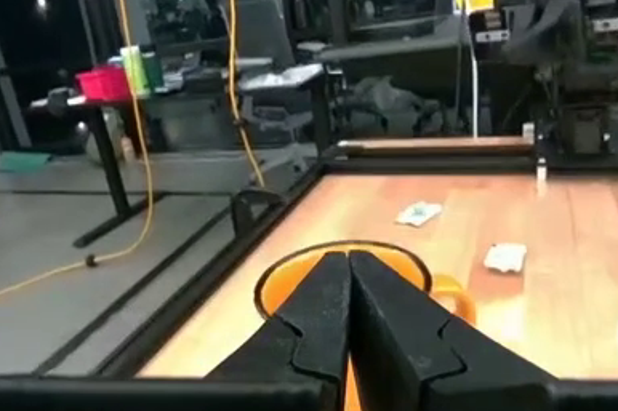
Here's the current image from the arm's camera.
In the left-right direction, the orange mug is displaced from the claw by 2.2 centimeters left.
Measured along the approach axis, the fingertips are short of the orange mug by 22.2 centimeters.
